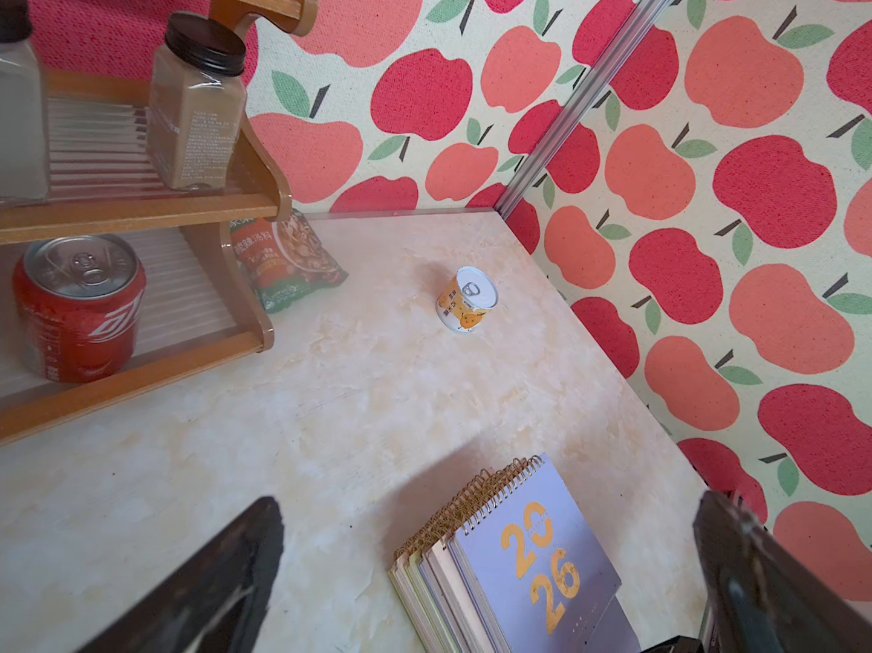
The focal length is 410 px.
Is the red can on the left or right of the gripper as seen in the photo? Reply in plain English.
The lateral correction needed for the red can is to the left.
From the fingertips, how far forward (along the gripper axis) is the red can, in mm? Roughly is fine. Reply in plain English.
The remaining forward travel before the fingers are even with the red can is 171mm.
